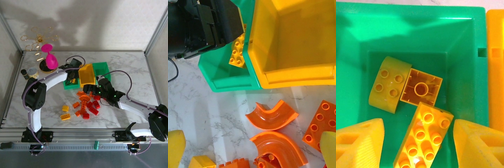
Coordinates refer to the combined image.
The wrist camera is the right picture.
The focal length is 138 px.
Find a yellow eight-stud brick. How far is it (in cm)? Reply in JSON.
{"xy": [425, 140], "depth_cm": 11.8}
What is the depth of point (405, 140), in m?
0.120
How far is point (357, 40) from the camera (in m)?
0.132
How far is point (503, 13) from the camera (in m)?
0.099
